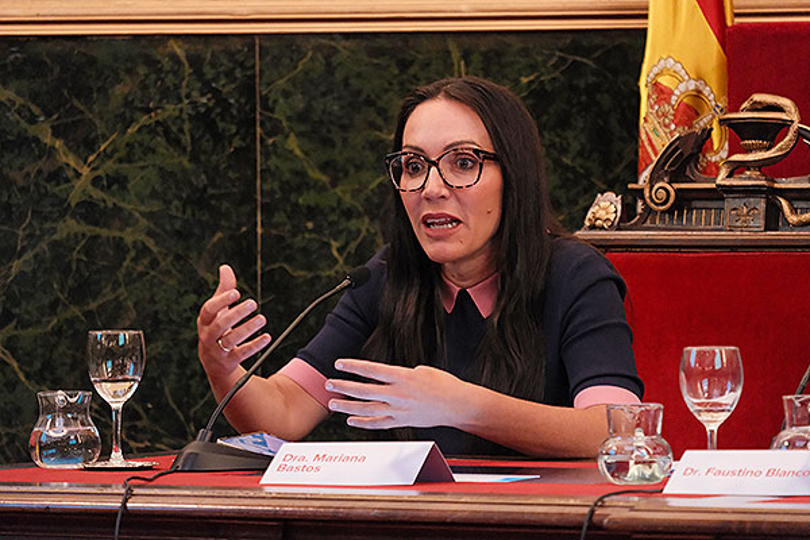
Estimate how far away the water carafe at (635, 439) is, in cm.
404.1
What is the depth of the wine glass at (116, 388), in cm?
448.0
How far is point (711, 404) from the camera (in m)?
4.23
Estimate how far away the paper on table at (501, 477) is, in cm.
418.6
